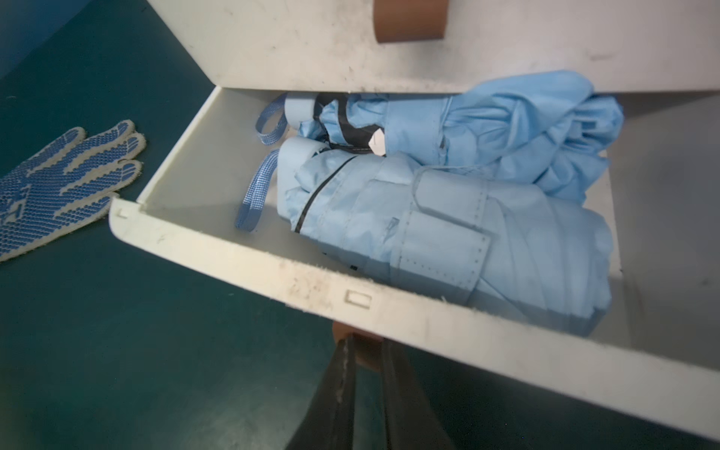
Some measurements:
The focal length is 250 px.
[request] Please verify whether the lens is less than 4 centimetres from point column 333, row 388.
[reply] No.
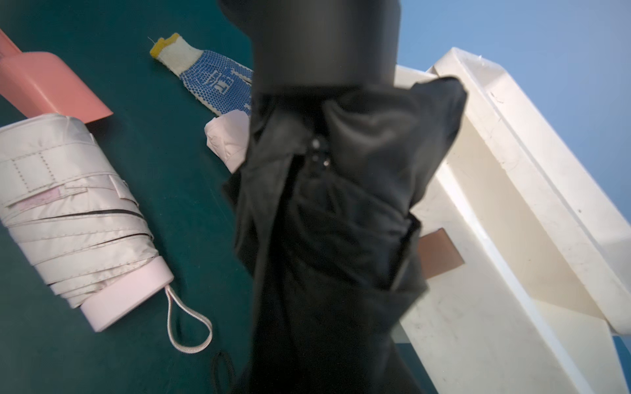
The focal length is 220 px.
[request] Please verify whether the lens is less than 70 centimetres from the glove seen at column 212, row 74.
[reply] Yes.
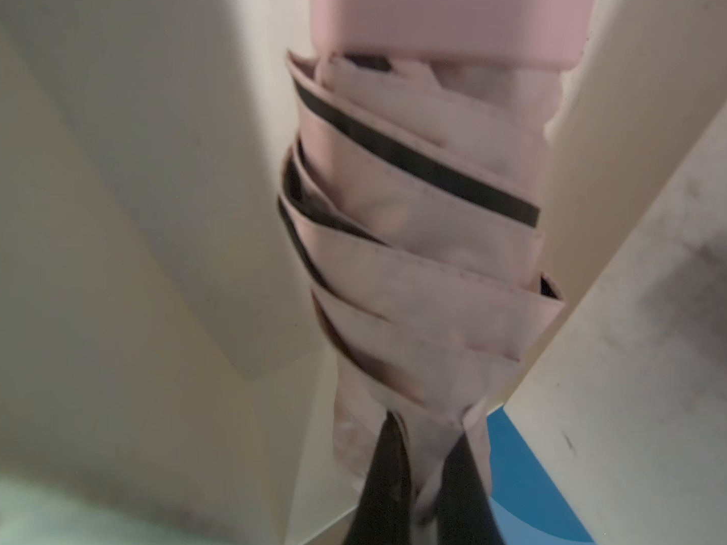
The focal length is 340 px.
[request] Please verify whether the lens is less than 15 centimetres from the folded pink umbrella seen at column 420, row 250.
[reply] Yes.
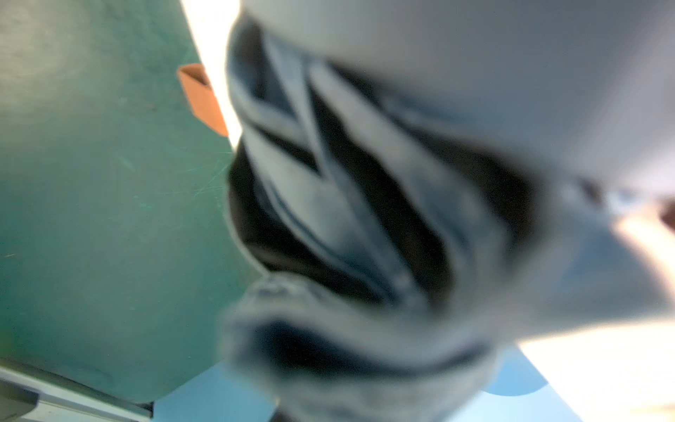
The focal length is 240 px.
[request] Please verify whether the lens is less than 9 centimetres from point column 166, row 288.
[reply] No.
